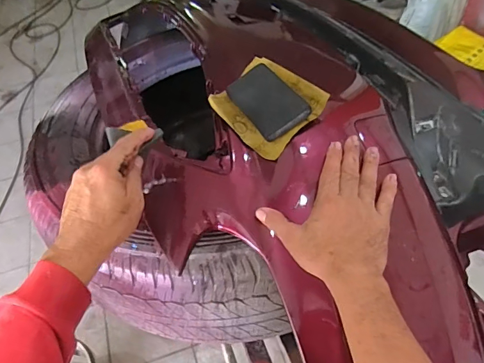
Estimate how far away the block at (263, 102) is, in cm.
54.8
